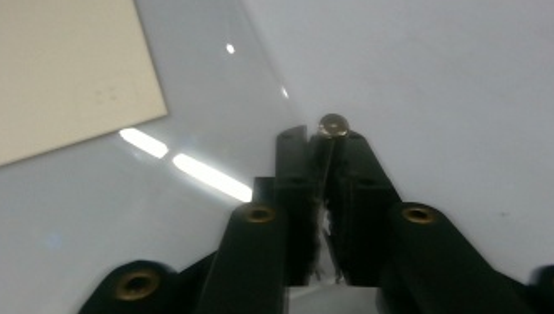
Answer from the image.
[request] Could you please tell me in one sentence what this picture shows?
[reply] A black gripper with brass-coloured fittings holds a small round-topped metal piece above a pale, partly glossy surface, with a flat cream-coloured panel at the upper left.
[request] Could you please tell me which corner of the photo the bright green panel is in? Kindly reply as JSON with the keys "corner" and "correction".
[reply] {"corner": "upper left", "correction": "The panel is cream-coloured, not bright green."}
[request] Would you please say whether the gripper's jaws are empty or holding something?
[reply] Holding something
[request] What depth does the camera see the spot at (549, 211) at? (Unit: centimeters) Return JSON.
[reply] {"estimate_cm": 13.9}
